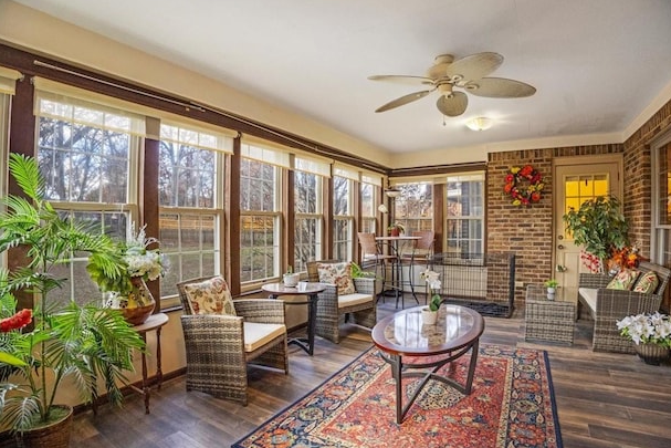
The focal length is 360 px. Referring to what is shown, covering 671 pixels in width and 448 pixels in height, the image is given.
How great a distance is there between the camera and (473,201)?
595cm

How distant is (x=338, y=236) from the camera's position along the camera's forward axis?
17.5ft

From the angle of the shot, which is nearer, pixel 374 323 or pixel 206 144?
pixel 206 144

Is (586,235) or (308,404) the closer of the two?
(308,404)

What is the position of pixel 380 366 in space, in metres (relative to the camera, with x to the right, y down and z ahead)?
(0.39, 1.24, 3.08)

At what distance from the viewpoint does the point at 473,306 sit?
5.28 metres

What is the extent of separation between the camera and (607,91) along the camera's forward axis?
10.9 feet

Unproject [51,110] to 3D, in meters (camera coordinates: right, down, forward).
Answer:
(-1.81, -0.72, 2.30)

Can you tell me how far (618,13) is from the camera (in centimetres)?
210

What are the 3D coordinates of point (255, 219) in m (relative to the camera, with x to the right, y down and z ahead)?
(-0.85, -0.05, 3.84)

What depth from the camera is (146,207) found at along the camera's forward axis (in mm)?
2808

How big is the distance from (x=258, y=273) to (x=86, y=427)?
194 centimetres

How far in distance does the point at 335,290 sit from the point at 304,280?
885 millimetres

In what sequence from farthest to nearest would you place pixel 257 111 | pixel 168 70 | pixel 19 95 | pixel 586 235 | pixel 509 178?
pixel 509 178
pixel 586 235
pixel 257 111
pixel 168 70
pixel 19 95

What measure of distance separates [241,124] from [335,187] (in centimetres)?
207

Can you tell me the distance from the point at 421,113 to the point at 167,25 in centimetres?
269

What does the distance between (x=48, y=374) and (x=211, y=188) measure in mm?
1829

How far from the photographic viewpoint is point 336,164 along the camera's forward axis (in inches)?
196

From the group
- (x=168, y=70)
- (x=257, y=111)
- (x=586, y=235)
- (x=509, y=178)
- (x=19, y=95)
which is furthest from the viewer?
(x=509, y=178)

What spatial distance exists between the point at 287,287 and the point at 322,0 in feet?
7.78

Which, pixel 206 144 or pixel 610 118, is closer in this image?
pixel 206 144

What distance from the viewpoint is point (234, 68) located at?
2911 mm

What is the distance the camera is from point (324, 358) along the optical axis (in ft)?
10.8
